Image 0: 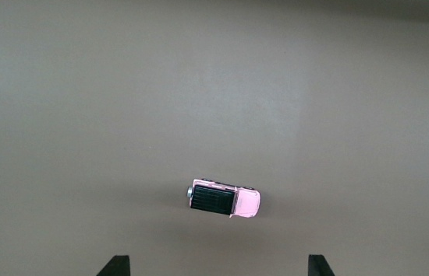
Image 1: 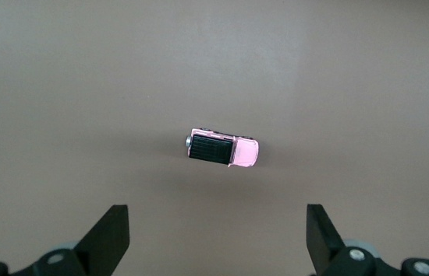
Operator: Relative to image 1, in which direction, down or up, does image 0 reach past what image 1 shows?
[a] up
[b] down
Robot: a
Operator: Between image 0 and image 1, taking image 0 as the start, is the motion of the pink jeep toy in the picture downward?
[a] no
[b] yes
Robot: a
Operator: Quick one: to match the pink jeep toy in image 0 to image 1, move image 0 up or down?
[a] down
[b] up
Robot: b
